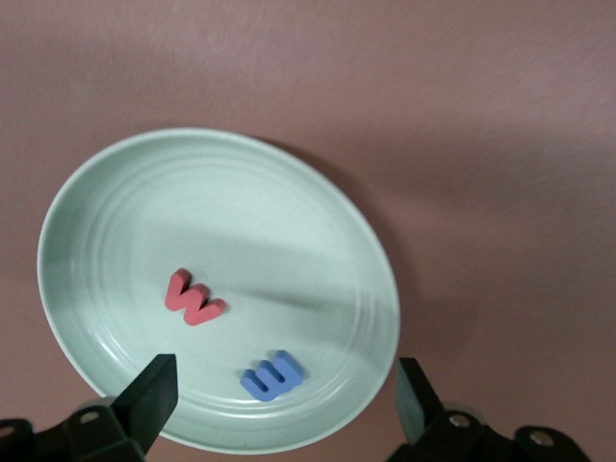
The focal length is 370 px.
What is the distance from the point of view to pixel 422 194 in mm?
191

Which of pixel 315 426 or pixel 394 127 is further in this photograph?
pixel 315 426

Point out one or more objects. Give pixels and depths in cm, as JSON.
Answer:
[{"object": "green plate", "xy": [241, 212], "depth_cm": 20.1}]

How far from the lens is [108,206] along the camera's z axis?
0.670 ft

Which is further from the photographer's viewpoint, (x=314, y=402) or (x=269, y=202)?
(x=314, y=402)

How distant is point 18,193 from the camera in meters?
0.22

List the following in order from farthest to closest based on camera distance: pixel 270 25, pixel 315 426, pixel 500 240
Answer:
pixel 315 426 > pixel 500 240 > pixel 270 25

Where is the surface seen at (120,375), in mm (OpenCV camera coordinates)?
(-122, 90, 237)

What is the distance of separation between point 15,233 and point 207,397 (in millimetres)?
158

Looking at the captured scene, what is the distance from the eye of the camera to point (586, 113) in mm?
171

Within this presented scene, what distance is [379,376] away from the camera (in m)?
0.20

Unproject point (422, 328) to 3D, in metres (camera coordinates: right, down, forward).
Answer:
(0.065, 0.055, 0.218)

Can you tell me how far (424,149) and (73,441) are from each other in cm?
17.5

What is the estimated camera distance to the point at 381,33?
169 millimetres

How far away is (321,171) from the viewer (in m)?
0.19

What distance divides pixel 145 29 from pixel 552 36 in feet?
0.61

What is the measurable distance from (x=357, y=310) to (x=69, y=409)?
9.28 inches

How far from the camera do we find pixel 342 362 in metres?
0.22
